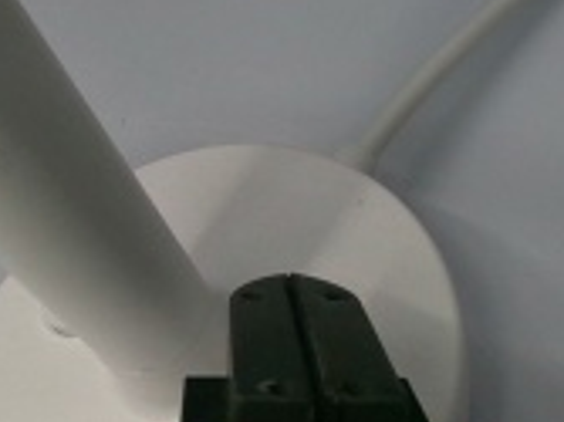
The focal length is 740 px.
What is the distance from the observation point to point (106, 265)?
97mm

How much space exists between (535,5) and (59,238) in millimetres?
157

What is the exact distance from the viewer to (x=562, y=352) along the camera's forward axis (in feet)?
0.486

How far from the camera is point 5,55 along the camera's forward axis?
74 mm

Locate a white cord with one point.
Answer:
[491,11]

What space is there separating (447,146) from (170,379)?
0.107m

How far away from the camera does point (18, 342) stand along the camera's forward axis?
145 millimetres

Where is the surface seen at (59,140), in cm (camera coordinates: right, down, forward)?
(-2.5, -0.8, 8.2)

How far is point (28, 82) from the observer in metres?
0.077

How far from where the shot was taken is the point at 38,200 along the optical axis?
0.084m

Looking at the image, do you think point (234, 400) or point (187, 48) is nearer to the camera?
point (234, 400)

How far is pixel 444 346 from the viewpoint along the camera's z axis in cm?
12.4

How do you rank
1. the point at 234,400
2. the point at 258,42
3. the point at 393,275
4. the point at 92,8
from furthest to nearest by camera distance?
the point at 92,8, the point at 258,42, the point at 393,275, the point at 234,400

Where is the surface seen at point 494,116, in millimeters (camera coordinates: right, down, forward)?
(51, -22, 186)

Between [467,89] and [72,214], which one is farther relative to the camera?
[467,89]

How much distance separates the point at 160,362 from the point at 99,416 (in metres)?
0.032

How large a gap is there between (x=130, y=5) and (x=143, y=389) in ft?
0.581

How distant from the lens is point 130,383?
0.113 m
